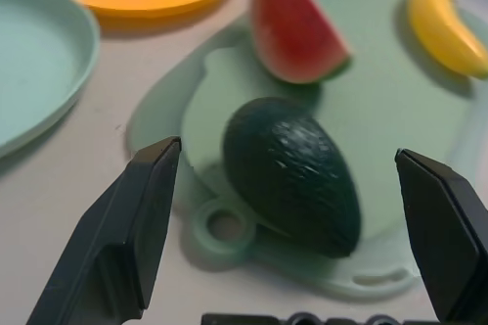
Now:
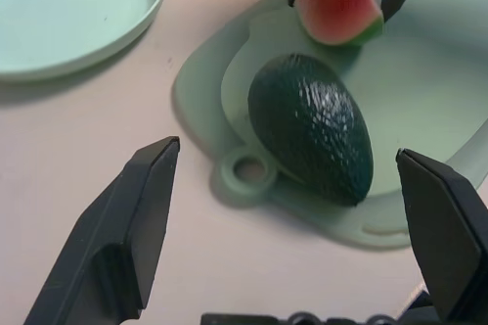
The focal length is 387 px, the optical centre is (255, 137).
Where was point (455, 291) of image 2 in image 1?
on the gripper
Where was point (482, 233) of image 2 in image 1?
on the gripper
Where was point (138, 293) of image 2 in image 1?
on the gripper
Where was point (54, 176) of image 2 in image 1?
out of view
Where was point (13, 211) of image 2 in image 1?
out of view
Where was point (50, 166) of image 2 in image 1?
out of view
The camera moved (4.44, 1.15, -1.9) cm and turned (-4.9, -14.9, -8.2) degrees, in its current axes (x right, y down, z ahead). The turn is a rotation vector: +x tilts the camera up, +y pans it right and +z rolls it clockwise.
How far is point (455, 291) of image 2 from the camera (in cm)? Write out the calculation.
Same point in image 1: it moves with the camera, so can't triangulate
Depth by eye ≈ 8.7 cm
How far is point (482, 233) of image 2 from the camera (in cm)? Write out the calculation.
Same point in image 1: it moves with the camera, so can't triangulate
Depth by eye ≈ 8.2 cm
